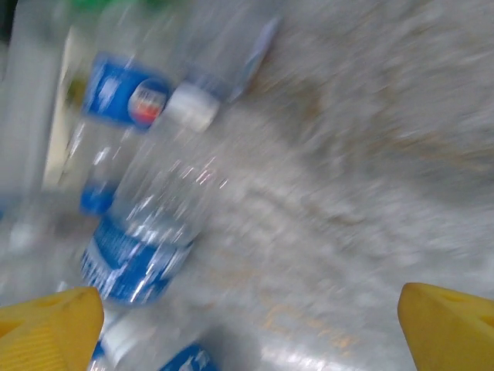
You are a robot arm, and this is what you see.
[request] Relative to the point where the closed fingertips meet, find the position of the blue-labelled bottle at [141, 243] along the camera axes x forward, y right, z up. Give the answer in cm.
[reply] (9.2, -6.7, 0.0)
